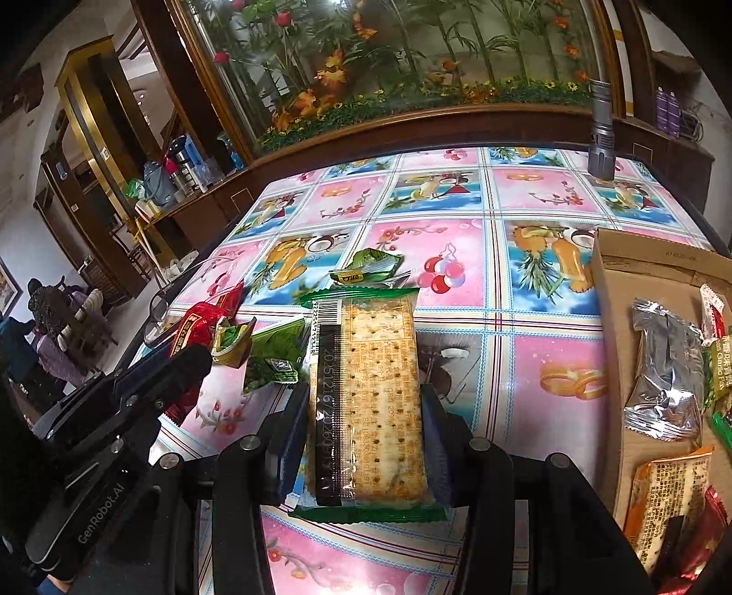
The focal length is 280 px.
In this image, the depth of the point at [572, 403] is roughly 12.3 centimeters.
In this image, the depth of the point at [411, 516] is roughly 8.3 centimeters.
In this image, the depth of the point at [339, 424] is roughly 10.1 centimeters.
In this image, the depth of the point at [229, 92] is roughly 95.8 centimeters.
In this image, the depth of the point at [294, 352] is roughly 19.5 centimeters.
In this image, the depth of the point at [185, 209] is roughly 129.2 centimeters.
